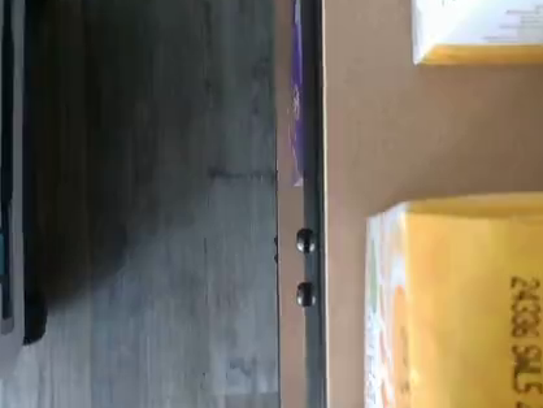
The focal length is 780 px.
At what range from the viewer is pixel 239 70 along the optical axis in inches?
38.41

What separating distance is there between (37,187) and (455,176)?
788 mm

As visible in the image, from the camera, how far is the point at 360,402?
246 mm

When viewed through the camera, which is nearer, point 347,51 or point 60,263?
point 347,51

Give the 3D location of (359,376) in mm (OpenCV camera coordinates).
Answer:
(28, 54, 246)

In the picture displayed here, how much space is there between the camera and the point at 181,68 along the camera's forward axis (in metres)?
0.974

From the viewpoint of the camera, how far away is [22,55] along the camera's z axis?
72.0 centimetres

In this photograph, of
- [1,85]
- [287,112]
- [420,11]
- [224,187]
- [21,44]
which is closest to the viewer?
[420,11]

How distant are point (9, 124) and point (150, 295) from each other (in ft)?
1.105

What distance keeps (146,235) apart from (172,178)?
2.97 inches

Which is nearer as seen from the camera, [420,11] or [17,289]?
[420,11]

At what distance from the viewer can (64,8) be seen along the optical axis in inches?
38.36

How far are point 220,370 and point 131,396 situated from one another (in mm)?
107

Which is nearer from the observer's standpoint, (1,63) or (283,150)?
(1,63)

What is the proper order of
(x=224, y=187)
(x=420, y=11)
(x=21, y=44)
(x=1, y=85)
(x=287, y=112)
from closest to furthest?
(x=420, y=11), (x=1, y=85), (x=21, y=44), (x=287, y=112), (x=224, y=187)

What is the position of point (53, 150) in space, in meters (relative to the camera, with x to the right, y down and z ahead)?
(-0.260, -0.065, 0.965)

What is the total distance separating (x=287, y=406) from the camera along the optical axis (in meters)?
0.895

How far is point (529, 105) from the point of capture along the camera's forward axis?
0.822ft

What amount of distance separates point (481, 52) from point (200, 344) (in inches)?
30.29

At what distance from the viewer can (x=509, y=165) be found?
0.250m

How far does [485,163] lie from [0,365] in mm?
536

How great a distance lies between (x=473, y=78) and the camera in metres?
0.251

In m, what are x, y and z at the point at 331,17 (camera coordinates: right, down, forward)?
(0.020, -0.061, 0.252)
